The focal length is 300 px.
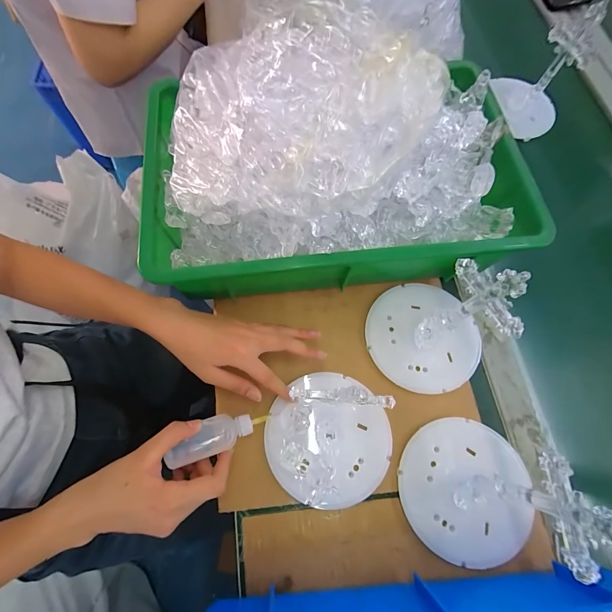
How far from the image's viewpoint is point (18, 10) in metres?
0.45

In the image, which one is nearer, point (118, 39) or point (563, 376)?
point (118, 39)

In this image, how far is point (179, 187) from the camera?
291 mm

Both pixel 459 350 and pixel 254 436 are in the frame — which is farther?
pixel 459 350

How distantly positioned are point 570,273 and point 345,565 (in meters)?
0.62

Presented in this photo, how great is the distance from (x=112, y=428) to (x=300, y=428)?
0.28 m

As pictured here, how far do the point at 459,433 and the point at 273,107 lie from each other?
1.168ft

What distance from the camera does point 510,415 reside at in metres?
0.34

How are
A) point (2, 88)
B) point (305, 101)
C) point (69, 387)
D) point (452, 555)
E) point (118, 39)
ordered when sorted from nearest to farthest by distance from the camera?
point (305, 101)
point (452, 555)
point (69, 387)
point (118, 39)
point (2, 88)

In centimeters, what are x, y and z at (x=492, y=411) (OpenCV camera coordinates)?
(20.5, 11.8, 34.0)

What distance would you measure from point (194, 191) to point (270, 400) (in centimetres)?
22.8

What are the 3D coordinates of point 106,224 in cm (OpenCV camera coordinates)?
(-47.4, -19.0, 68.6)

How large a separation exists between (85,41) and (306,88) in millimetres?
400

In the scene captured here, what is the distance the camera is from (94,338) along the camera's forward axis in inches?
17.55

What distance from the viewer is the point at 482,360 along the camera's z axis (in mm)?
363

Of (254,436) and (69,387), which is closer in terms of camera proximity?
(254,436)

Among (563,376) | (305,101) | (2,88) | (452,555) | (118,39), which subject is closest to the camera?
(305,101)

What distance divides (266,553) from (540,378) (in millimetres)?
633

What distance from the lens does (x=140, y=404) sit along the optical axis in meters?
0.42

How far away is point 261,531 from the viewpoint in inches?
11.13

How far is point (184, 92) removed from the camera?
12.12 inches

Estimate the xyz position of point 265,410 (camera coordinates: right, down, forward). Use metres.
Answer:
(-0.046, 0.115, 0.322)

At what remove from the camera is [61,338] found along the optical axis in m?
0.42
